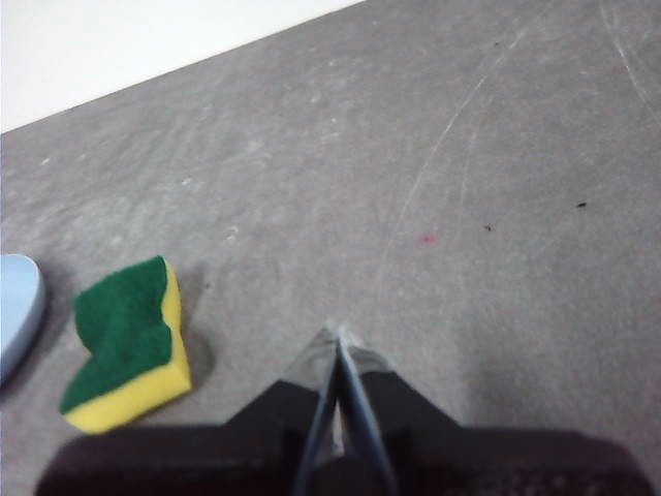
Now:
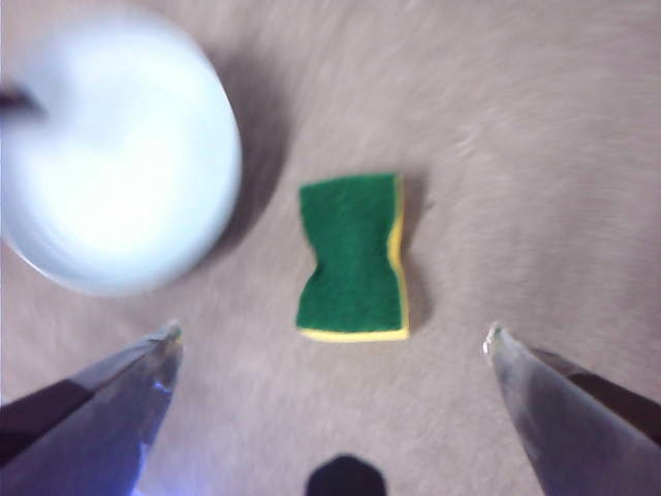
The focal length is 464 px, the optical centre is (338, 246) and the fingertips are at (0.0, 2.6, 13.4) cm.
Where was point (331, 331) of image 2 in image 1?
[95, 394]
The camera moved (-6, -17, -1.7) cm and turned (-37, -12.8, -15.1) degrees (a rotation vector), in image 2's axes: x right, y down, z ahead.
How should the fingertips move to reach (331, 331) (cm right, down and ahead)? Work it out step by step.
Match in image 1: (95, 394)
Lens distortion: small
Corrected for the turn = (95, 394) rotated by (37, 12.8, 15.1) degrees = (220, 32)
Parallax in y = 32 - 331 = -299 px
Pixels from centre = 32 - 246 = -214 px
Depth = (focal length * move down - pixels from centre * move ahead) / parallax = (464 * (-17) - (-214) * (-1.7)) / (-299) = (-7888 - 363.8) / (-299) = -8251.8 / (-299) = 27.6 cm
Right of the camera = (x - centre x) * depth / focal length = (331 - 338) * 27.6 / 464 = -0.4 cm
Down from the camera = (y - centre y) * depth / focal length = (331 - 246) * 27.6 / 464 = 5.1 cm
From the fingertips = (right, down, depth) - fingertips = (-0.4, 5.1, 27.6) - (0.0, 2.6, 13.4) = (-0.4, 2.5, 14.2) cm
Would closing now pinch that exact spot? no
